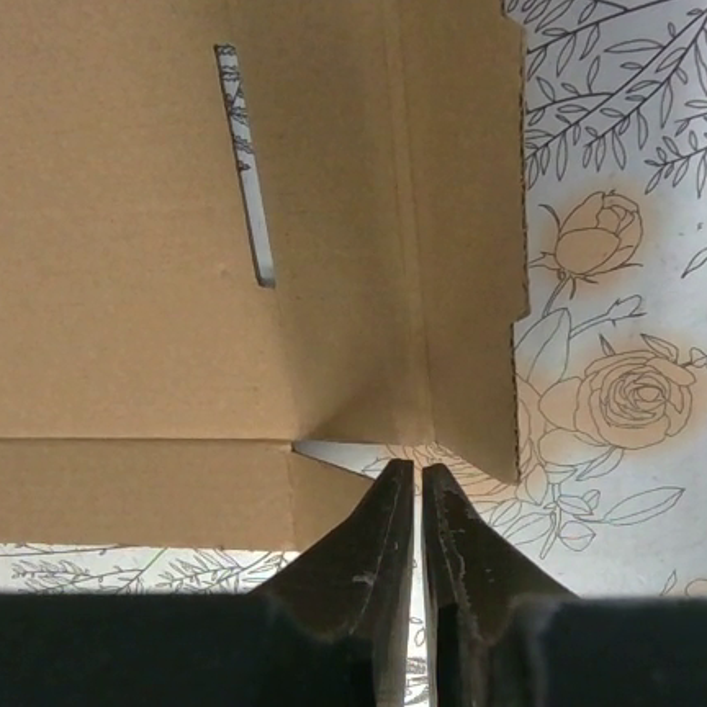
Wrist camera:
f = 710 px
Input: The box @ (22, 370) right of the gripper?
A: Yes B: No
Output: B
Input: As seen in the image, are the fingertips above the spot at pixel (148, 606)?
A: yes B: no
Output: A
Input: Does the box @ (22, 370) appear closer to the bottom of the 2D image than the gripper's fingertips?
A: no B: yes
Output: A
